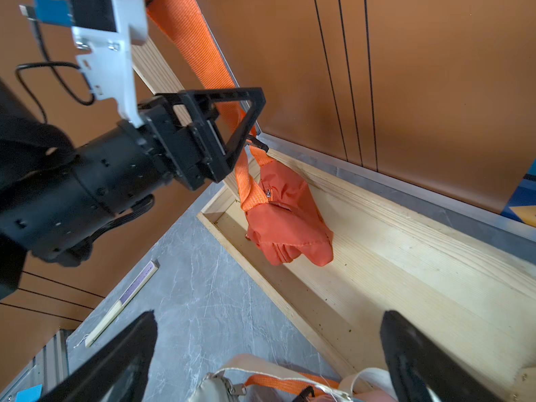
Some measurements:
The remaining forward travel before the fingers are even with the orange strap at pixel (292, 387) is 4.5 inches.
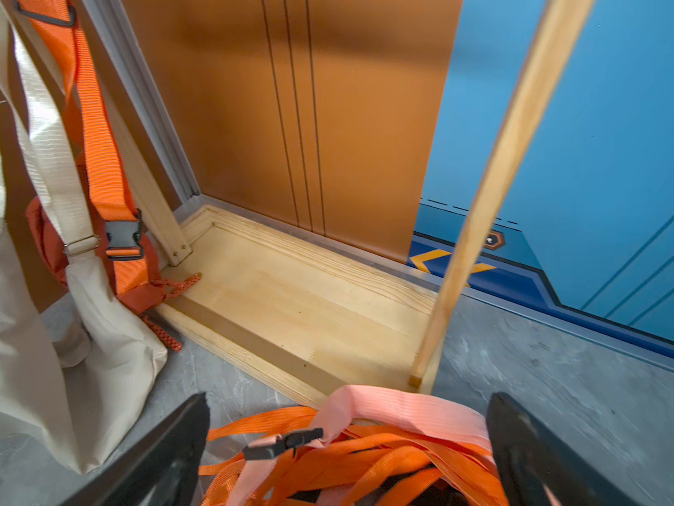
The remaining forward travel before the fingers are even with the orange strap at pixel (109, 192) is 10.6 inches.
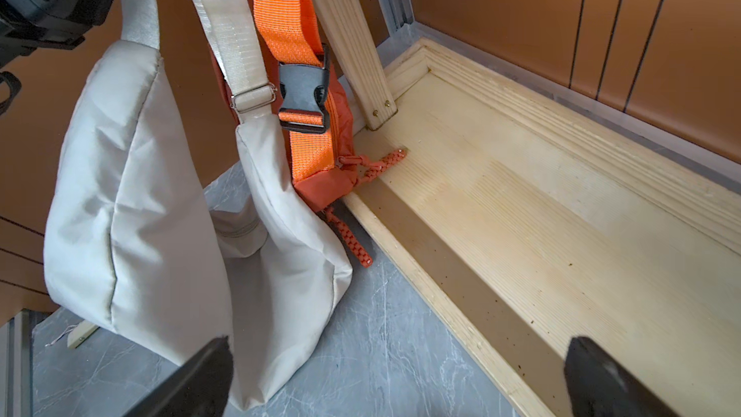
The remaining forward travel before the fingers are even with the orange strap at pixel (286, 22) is 6.9 inches.
